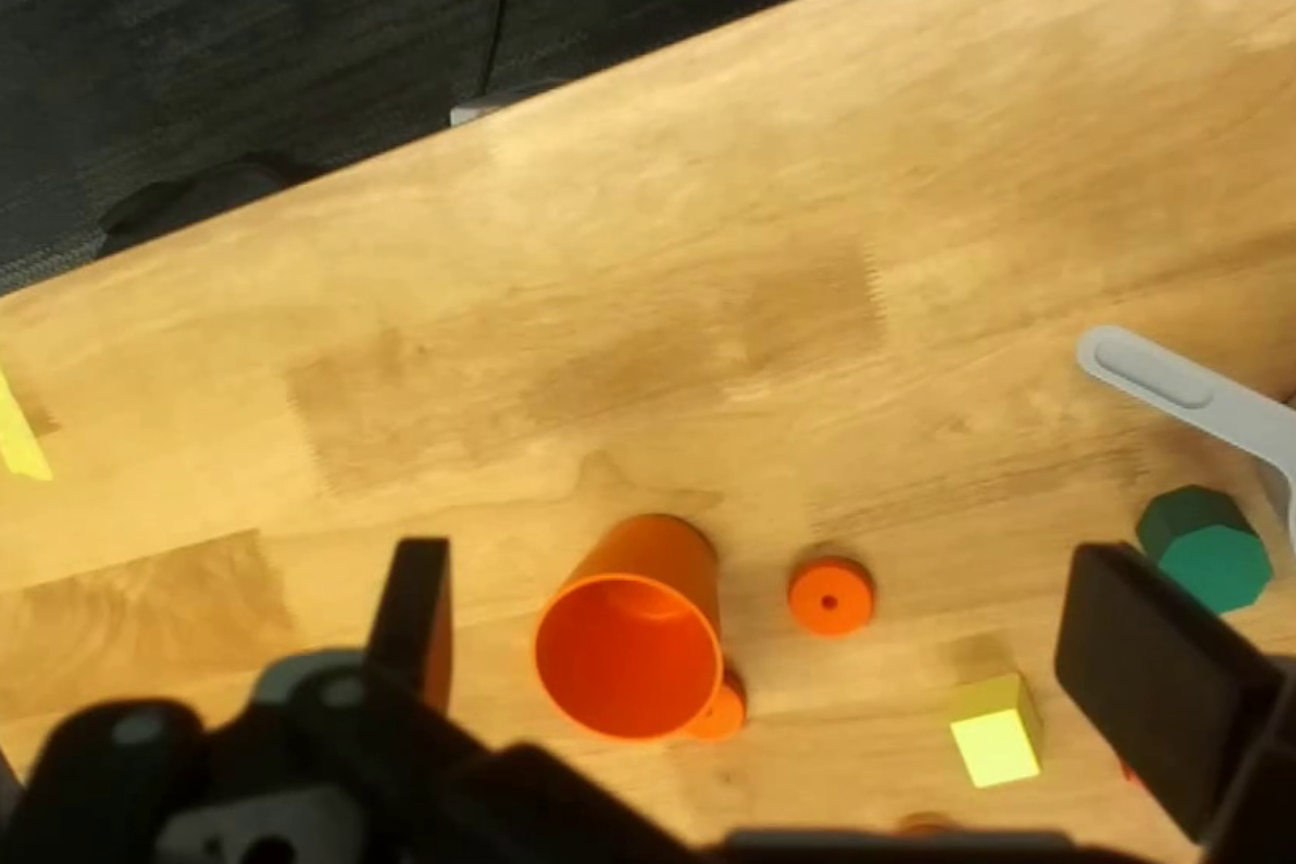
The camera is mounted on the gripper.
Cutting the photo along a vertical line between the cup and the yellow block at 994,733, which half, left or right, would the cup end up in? Left.
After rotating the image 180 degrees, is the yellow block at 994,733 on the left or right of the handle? Right.
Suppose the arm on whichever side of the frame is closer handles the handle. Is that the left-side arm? No.
